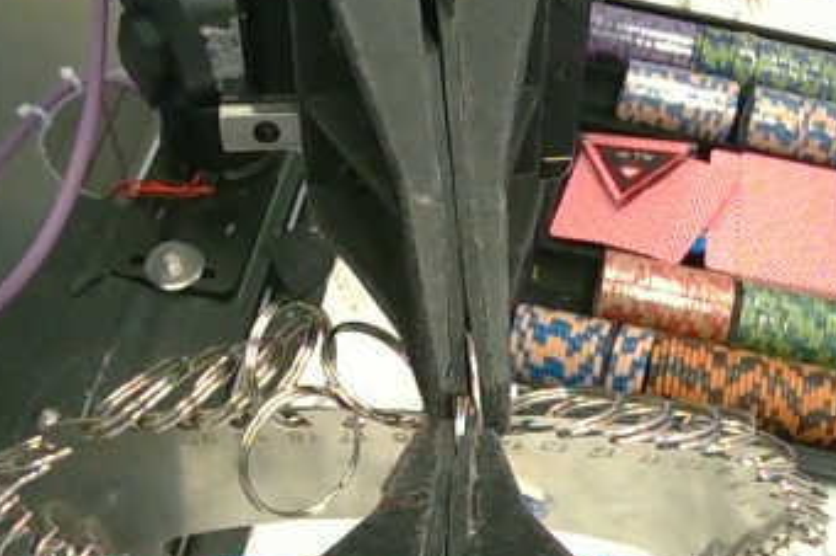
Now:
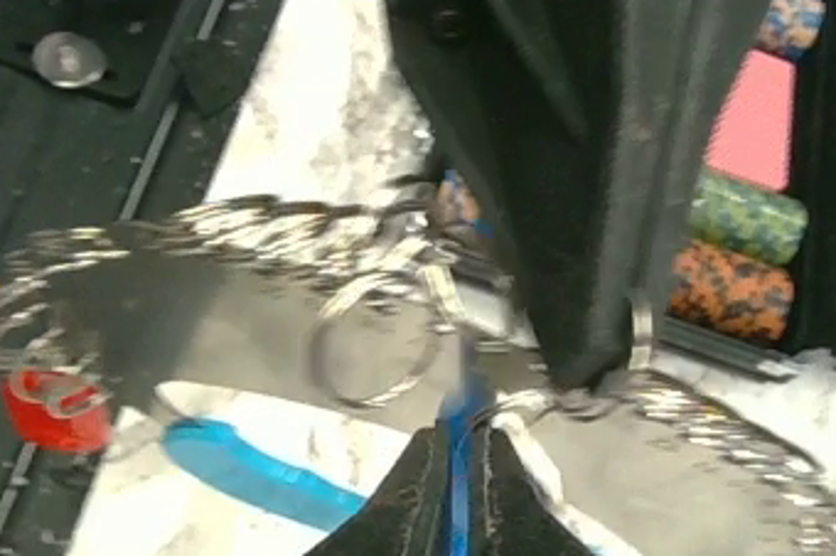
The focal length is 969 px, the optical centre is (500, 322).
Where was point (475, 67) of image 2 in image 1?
moved
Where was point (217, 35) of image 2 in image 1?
[302, 225]
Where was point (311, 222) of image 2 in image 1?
moved
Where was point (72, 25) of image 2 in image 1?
[176, 235]
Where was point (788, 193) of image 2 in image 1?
out of view
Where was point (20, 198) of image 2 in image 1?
hidden
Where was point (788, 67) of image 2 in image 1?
out of view
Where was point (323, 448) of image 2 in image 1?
out of view
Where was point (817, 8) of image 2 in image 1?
out of view
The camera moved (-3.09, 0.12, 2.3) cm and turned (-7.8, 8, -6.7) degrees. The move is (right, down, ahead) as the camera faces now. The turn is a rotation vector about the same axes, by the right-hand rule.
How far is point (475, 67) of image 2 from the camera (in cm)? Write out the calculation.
Same point in image 1: it moved, so can't triangulate
Depth ≈ 17.2 cm
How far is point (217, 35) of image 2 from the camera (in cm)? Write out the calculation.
Same point in image 1: (302, 225)
Lens distortion: small
Corrected for the turn = (302, 225) rotated by (7.8, -8, 6.7) degrees = (171, 50)
Disparity in x = 171 - 217 = -46 px
Pixels from centre = 171 - 500 = -329 px
Depth = (focal length * move right - pixels from centre * move ahead) / disparity = (969 * (-3.09) - (-329) * 2.3) / (-46) = (-2994.21 - (-756.7)) / (-46) = -2237.51 / (-46) = 48.6 cm
